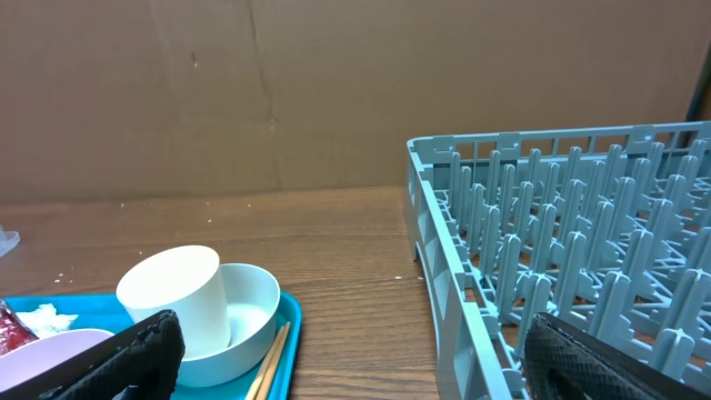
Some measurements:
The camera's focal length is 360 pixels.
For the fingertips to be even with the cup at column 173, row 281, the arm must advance 15.1 cm.
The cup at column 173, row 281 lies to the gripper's left.
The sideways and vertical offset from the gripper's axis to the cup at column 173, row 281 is 13.8 cm left and 10.1 cm down.
